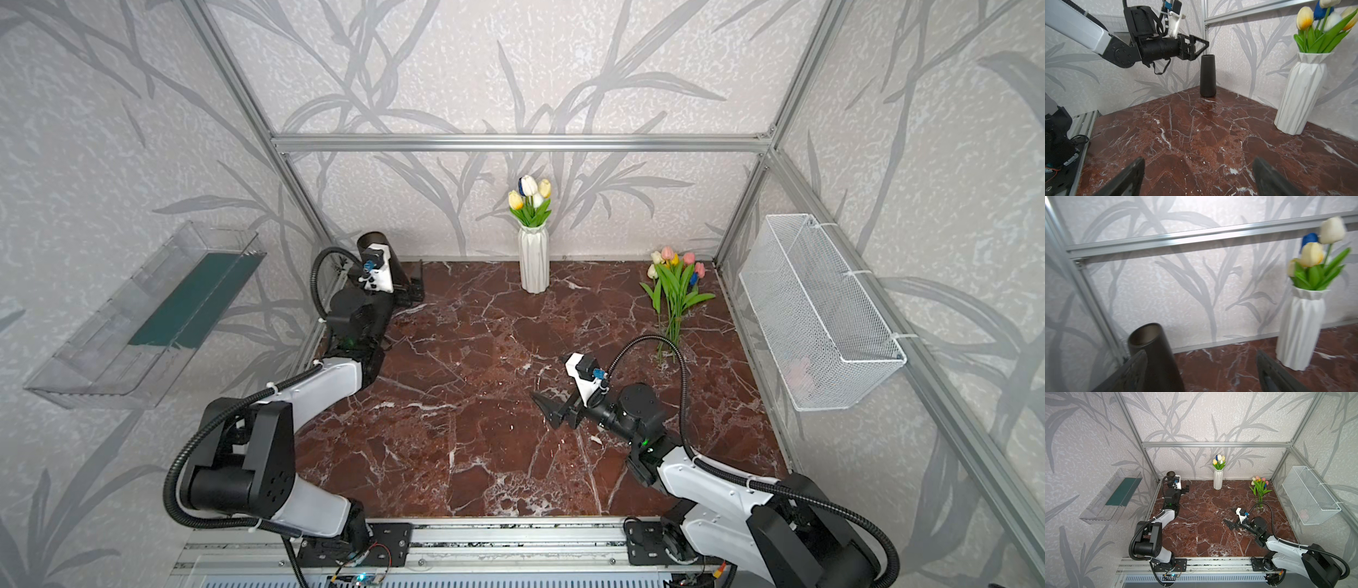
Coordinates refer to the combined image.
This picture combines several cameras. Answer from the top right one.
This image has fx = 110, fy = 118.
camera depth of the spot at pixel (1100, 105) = 59.8cm
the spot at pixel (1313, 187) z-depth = 24.2cm
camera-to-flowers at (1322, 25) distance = 26.2cm
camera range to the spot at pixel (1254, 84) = 61.1cm
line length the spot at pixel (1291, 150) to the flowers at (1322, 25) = 31.2cm
